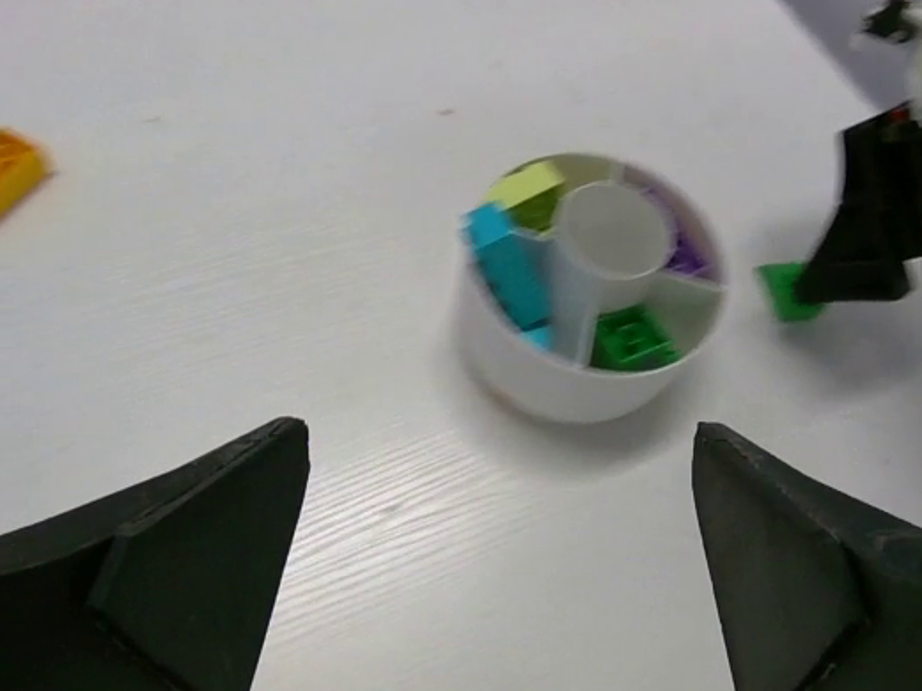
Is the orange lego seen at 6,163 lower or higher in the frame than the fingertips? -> higher
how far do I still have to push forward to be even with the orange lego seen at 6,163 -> 11in
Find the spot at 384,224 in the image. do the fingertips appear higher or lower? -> lower
